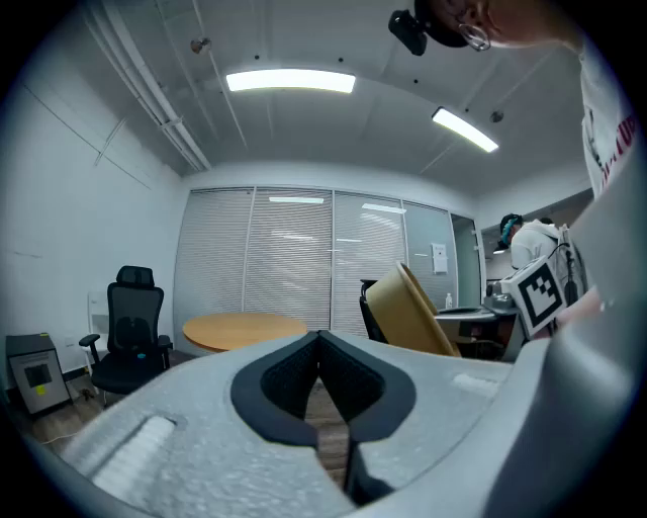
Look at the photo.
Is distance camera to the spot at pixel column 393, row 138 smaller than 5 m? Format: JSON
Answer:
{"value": true}
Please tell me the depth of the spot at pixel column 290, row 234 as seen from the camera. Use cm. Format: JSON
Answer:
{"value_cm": 191.9}
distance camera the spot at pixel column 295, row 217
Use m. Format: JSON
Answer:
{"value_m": 1.961}
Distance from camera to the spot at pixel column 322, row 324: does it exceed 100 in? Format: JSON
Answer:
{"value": false}
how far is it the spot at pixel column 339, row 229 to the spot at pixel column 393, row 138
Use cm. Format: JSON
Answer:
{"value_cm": 210.4}
